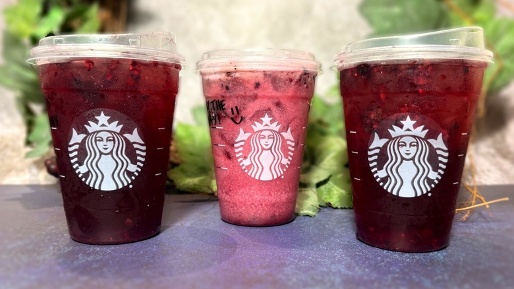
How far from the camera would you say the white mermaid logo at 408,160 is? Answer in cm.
About 45 centimeters
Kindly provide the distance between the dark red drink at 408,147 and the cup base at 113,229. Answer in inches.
About 8 inches
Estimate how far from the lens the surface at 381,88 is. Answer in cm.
About 45 centimeters
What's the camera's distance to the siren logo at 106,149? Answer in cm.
About 46 centimeters
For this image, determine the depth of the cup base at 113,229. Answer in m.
About 0.47 meters
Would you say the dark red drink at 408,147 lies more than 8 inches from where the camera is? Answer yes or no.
Yes
